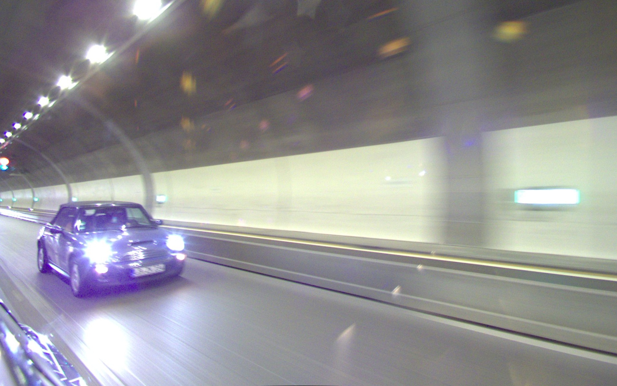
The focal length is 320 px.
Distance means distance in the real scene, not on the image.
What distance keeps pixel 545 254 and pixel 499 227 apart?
110cm

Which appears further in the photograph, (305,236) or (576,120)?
(305,236)

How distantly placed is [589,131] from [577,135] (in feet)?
0.67

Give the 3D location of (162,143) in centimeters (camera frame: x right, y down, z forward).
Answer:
(-811, -268, 1835)

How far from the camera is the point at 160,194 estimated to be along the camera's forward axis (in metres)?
20.9

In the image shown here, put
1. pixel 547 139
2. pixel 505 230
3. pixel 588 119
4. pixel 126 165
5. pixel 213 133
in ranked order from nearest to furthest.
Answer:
pixel 588 119 < pixel 547 139 < pixel 505 230 < pixel 213 133 < pixel 126 165

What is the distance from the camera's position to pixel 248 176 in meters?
14.8

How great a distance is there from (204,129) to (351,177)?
7903 mm

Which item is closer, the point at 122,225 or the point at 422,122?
the point at 122,225

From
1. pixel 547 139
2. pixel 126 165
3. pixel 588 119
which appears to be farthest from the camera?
pixel 126 165

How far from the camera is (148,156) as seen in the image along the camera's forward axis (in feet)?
66.5

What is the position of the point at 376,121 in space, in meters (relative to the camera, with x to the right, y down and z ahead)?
(2.25, -2.13, 9.94)

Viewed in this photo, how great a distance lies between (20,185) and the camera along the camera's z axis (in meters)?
52.2

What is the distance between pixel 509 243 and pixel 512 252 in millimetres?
583

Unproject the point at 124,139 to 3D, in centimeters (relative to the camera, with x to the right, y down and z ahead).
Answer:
(-1154, -326, 2065)

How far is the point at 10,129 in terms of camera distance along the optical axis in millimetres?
28052

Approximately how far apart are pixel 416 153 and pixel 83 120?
2160 centimetres

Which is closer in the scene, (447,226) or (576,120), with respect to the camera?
(576,120)

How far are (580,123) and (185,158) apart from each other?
16.6 m

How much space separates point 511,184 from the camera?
8005 millimetres

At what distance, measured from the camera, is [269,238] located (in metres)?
10.7

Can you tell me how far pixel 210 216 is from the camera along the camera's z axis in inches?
656

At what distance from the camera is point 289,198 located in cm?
1309
